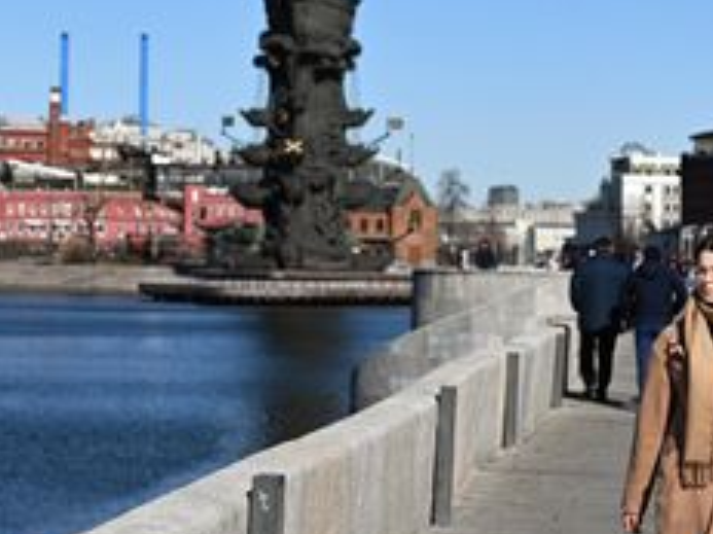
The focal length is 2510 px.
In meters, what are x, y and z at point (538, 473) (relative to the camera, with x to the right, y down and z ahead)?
(1.34, 1.52, 18.48)

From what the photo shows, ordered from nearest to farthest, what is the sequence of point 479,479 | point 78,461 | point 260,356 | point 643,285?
point 479,479 < point 643,285 < point 78,461 < point 260,356

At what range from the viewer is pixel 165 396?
53.1 m

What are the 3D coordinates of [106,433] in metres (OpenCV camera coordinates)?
(-4.12, 2.75, 41.28)

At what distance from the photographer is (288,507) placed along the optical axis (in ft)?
31.0

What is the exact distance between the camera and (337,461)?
10661 millimetres

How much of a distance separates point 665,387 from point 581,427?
14650mm

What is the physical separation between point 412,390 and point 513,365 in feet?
18.4

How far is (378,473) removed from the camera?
1197cm

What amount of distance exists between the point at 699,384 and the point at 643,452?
0.42 metres

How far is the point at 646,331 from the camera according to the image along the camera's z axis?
24.9m

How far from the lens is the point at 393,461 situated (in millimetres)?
12574

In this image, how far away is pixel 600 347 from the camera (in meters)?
27.5

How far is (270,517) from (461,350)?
56.5ft

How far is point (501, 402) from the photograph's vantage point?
779 inches

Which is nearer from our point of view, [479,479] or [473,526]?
[473,526]

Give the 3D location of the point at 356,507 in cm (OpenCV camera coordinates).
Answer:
(0, 109, 1135)

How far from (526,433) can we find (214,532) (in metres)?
13.9

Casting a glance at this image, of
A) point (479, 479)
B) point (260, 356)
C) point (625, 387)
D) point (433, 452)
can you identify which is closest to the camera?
point (433, 452)

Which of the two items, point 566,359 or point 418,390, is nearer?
point 418,390

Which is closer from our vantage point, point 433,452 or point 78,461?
point 433,452

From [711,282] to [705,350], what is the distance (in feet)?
0.80

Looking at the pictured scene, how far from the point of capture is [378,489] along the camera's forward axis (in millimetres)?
12049
